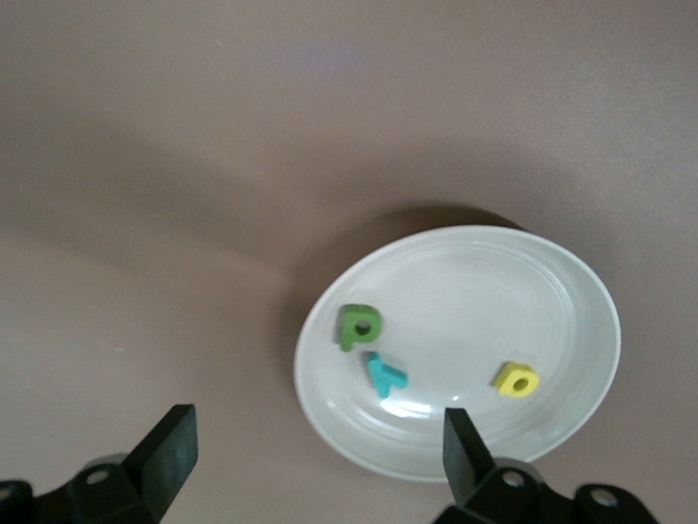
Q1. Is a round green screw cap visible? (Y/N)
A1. N

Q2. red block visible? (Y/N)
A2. N

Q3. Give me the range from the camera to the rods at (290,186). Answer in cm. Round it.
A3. not in view

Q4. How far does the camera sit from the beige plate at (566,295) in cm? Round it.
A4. 25 cm

